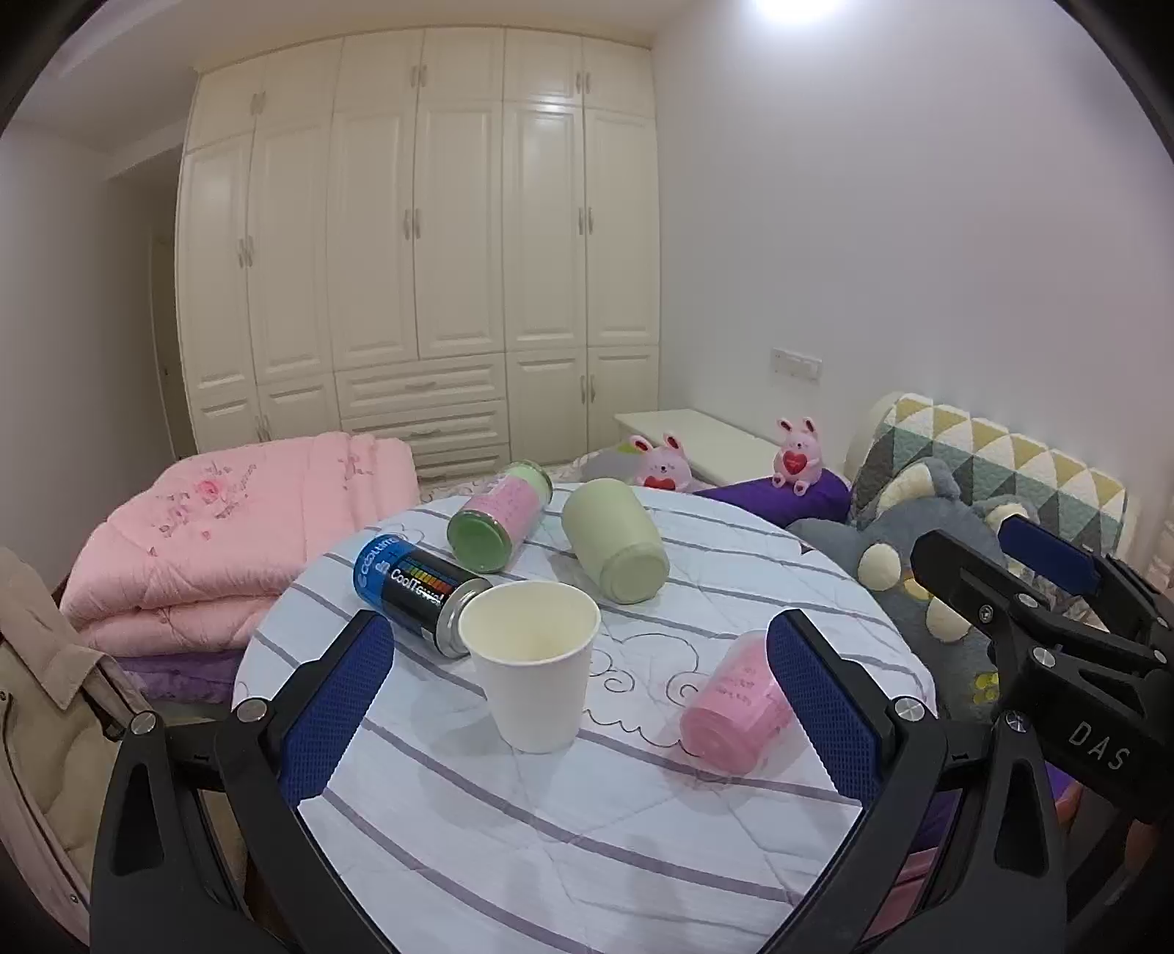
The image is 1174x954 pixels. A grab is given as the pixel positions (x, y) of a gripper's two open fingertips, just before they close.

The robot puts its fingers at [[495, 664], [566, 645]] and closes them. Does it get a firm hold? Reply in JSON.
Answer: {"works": false, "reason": "too_narrow"}

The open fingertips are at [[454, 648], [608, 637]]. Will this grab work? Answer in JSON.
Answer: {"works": true}

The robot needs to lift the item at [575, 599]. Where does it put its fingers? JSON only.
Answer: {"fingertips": [[452, 663], [613, 650]]}

